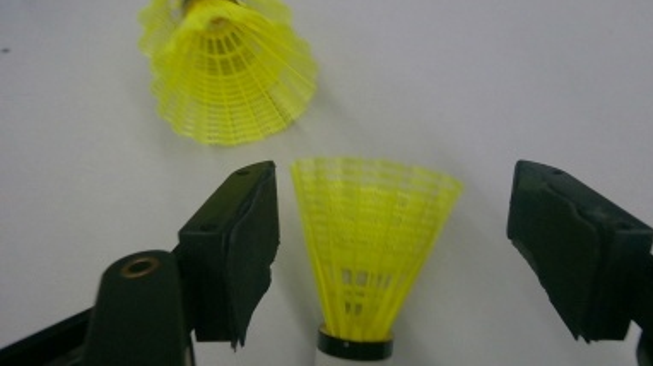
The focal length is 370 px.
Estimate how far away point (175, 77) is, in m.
0.156
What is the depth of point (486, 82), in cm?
20.8
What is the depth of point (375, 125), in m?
0.187
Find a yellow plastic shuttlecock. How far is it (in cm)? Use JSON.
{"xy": [233, 62], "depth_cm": 18.3}
